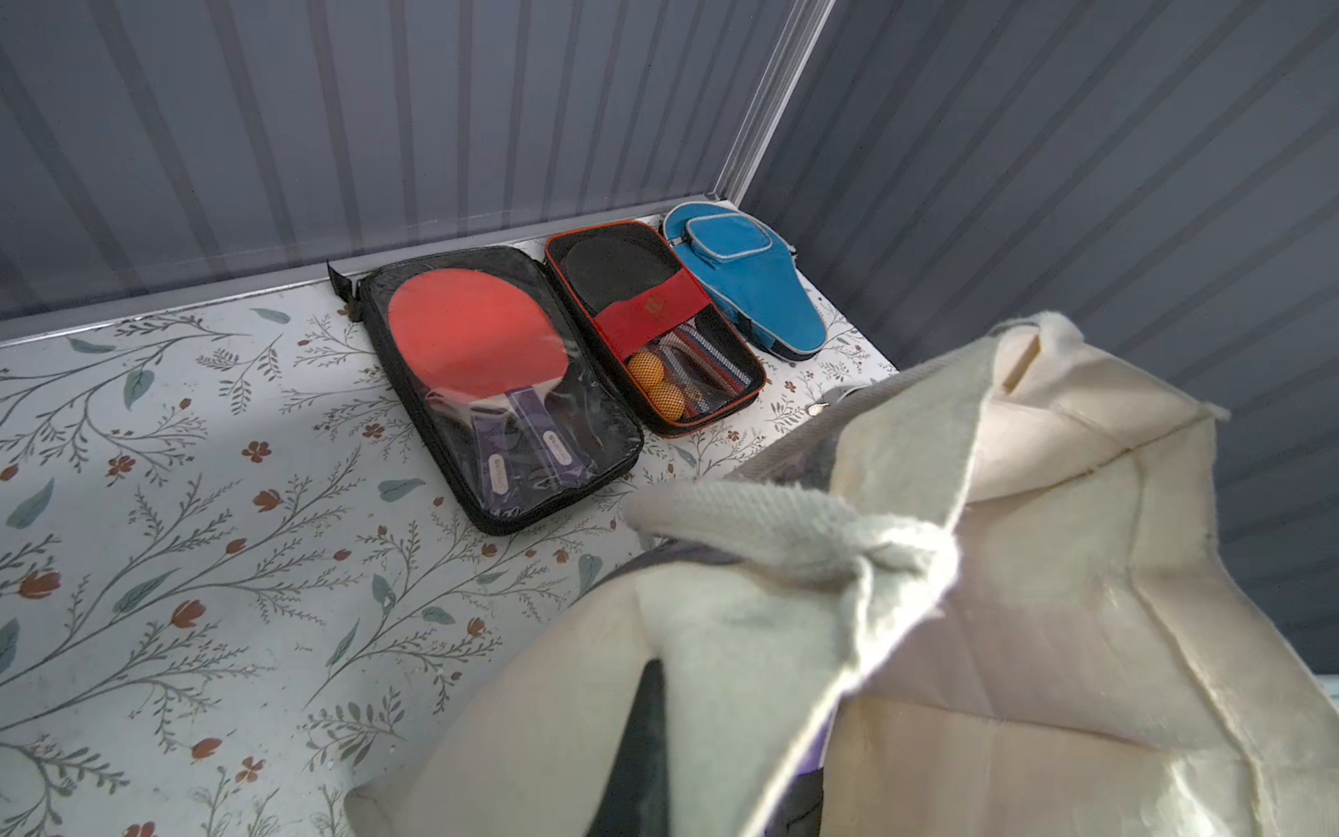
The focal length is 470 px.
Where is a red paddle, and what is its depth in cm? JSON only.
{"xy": [481, 347], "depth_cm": 43.1}
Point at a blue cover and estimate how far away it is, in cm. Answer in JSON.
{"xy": [732, 251], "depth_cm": 64.1}
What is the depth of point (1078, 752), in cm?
21.3
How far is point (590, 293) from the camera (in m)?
0.509
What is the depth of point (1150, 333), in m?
0.527
